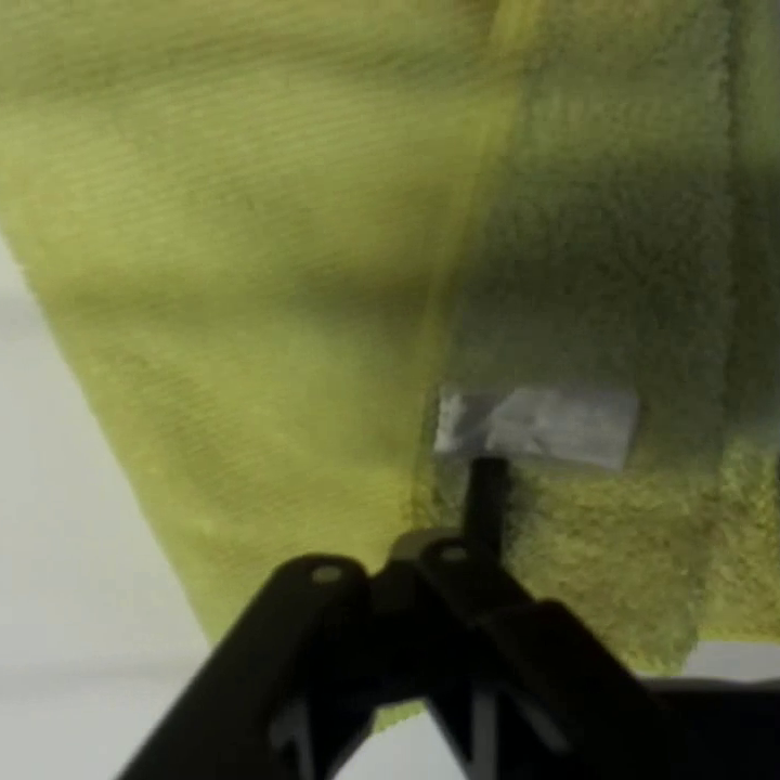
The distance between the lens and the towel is 141 mm.
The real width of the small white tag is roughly 14 mm.
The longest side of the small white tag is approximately 38 mm.
